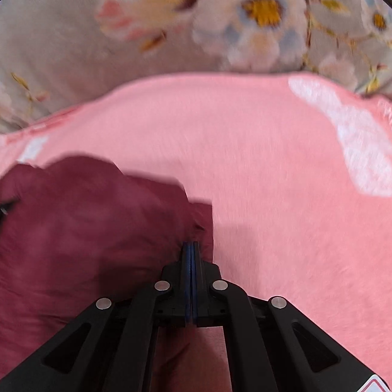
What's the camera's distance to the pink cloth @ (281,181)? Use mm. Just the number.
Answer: 166
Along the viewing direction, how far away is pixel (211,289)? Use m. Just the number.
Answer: 0.073
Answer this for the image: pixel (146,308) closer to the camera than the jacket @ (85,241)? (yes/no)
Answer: Yes
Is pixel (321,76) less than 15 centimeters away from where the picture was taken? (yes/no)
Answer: No
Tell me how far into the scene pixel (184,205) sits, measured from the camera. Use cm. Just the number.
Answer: 12.6
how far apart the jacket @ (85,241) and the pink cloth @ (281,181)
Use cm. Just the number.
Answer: 16.7
